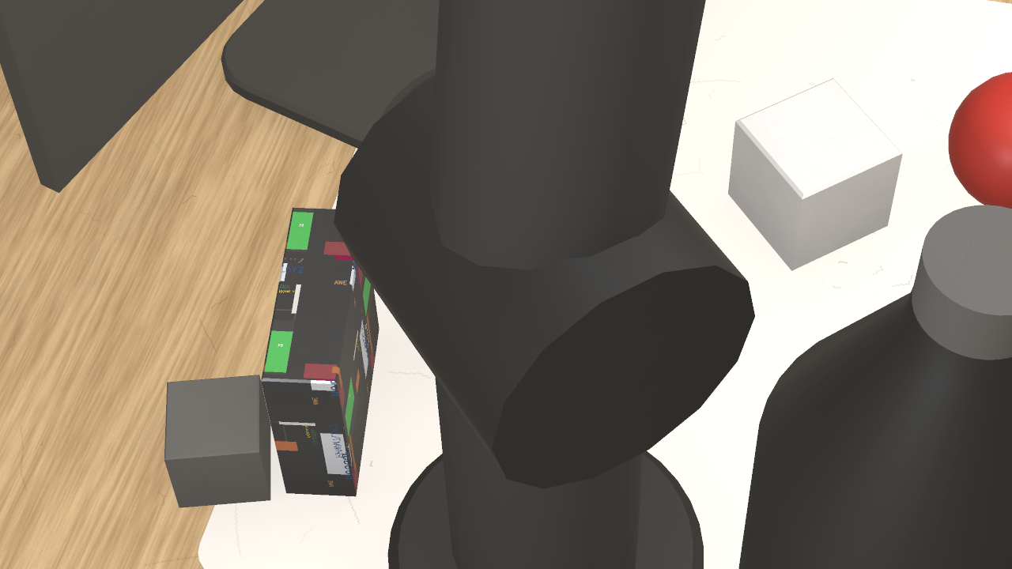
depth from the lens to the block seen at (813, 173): 0.765 m
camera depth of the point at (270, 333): 0.688 m
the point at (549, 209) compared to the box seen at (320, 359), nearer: The point at (549, 209)
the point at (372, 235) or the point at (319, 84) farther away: The point at (319, 84)
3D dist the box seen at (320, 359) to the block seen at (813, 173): 0.220 m
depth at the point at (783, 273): 0.796 m
